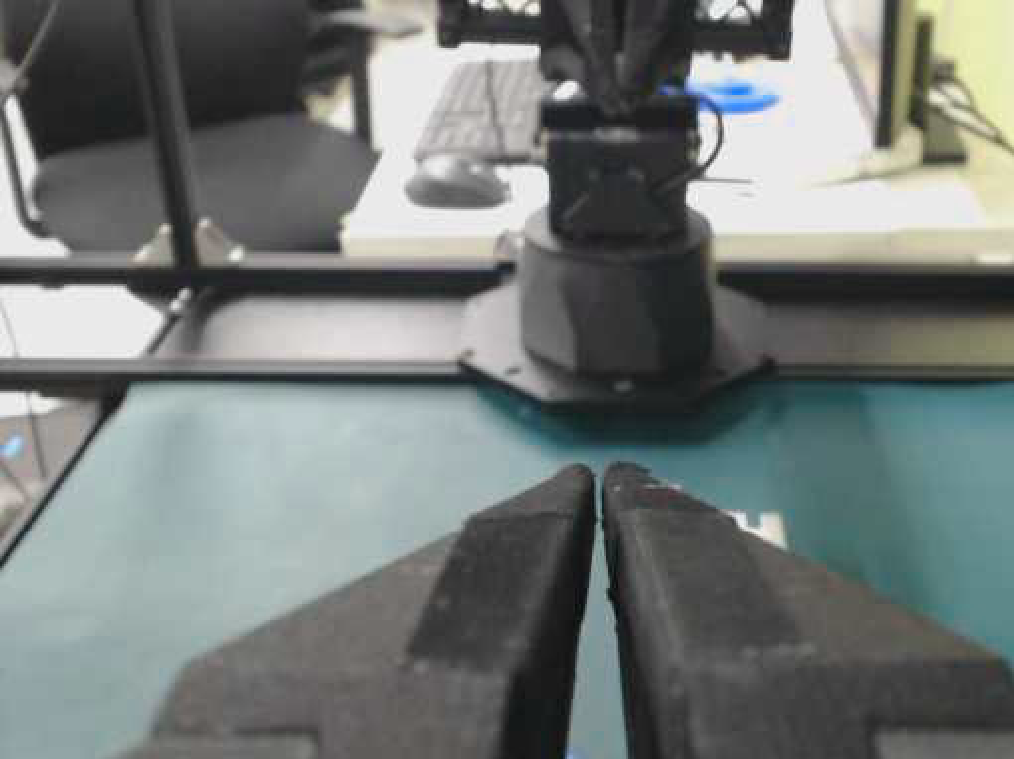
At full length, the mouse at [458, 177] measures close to 7.5 centimetres.
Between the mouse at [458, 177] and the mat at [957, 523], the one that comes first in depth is the mat.
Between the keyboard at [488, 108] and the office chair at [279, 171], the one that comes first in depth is the keyboard.
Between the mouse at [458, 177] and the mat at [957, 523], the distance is 58.7 centimetres.
